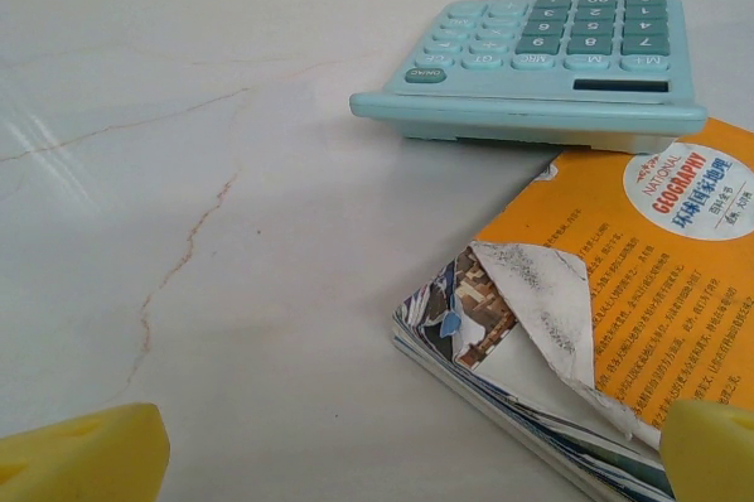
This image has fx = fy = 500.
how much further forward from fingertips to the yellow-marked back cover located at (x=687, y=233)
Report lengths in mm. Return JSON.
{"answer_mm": 87}
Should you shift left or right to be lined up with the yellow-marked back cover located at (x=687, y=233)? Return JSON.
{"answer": "right"}
